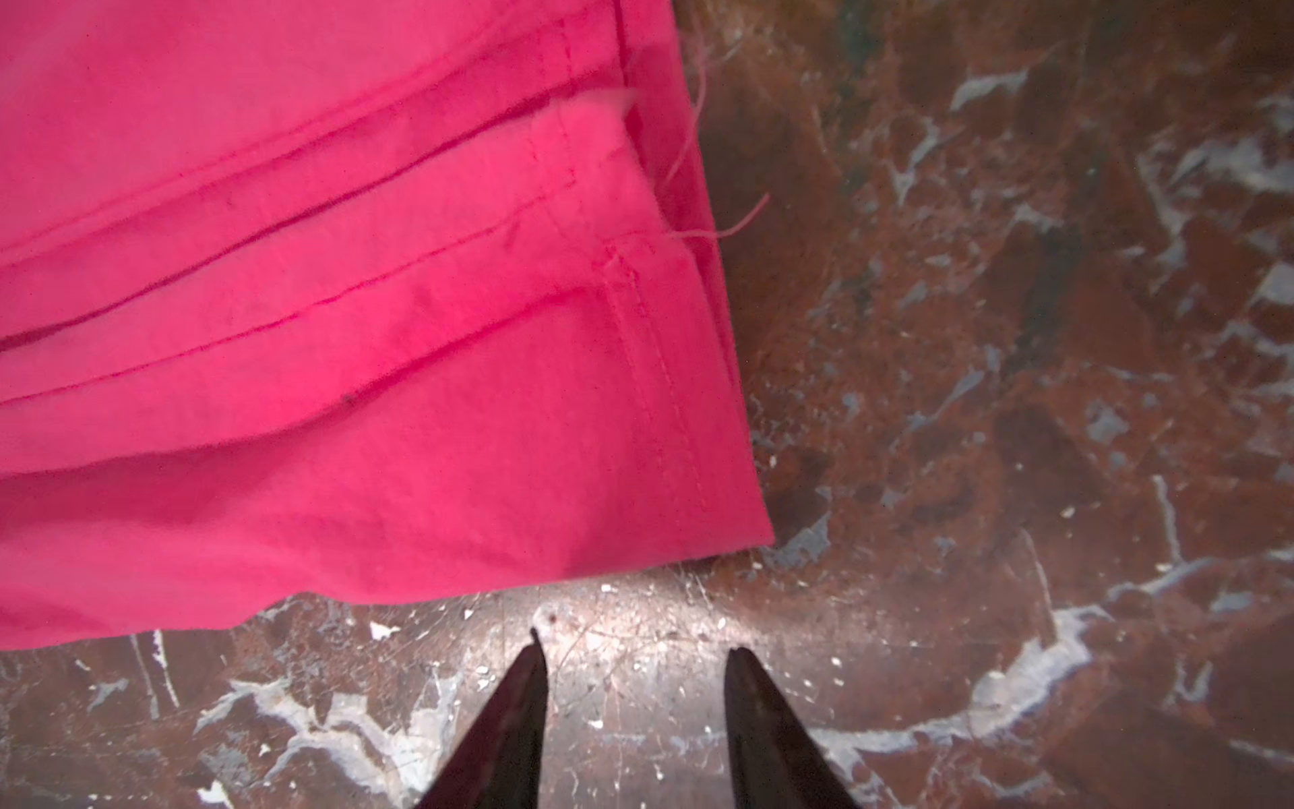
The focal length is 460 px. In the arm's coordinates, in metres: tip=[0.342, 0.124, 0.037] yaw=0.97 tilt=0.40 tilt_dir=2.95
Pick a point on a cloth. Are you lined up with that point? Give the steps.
Cloth: pixel (371, 361)
Going straight down, the gripper lands at: (642, 598)
Gap right in the image ≈ -0.064 m
Gap up in the image ≈ 0.059 m
Image right, in the arm's axes = (cos(yaw), sin(yaw)) = (cos(0.97), sin(0.97)) = (0.565, 0.825)
Image up, in the arm's axes = (-sin(yaw), cos(yaw)) = (-0.825, 0.565)
Move = gap right * image right + gap up * image up = -0.064 * (0.565, 0.825) + 0.059 * (-0.825, 0.565) = (-0.085, -0.019) m
New position = tip + move = (0.342, 0.124) + (-0.085, -0.019) = (0.257, 0.105) m
Length of the move = sqrt((-0.085)^2 + (-0.019)^2) = 0.087 m
Lined up (within 0.02 m)? 0.087 >= 0.02, so no
